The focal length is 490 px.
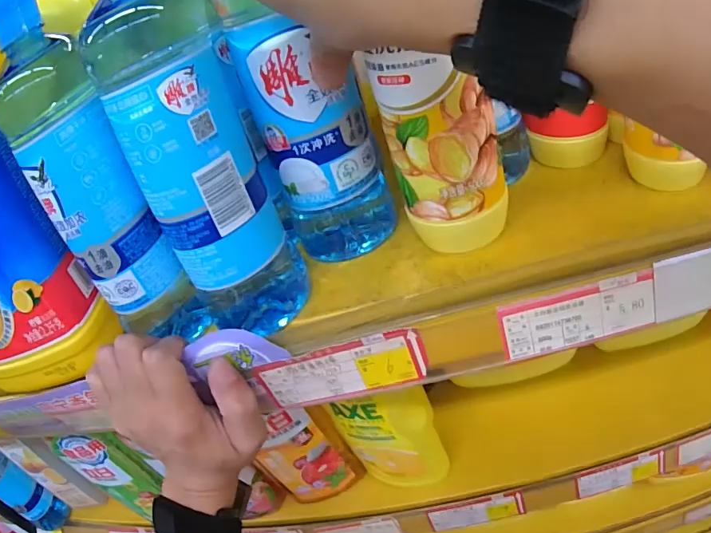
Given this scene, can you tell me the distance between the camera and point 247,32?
0.22 m

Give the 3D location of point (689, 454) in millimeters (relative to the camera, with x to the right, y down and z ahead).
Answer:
(320, 195, 378)

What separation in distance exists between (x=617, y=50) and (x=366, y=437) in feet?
1.20

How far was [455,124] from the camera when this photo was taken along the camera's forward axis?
0.711ft

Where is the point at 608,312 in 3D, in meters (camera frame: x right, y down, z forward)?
(0.132, 0.025, 0.234)

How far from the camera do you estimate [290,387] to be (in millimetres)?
271

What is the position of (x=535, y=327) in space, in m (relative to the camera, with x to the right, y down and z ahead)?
(0.093, 0.033, 0.242)

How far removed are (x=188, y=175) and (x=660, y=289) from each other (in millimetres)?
244

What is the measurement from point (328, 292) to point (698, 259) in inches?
8.17

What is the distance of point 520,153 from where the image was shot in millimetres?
299

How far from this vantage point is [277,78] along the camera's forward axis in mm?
229

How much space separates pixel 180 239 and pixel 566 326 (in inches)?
7.96

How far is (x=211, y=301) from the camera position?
0.948ft

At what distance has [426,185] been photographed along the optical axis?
24.1 centimetres

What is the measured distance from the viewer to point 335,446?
43.3 cm

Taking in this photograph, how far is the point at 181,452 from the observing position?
0.26 m

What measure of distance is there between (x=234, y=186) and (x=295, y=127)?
4.7 cm
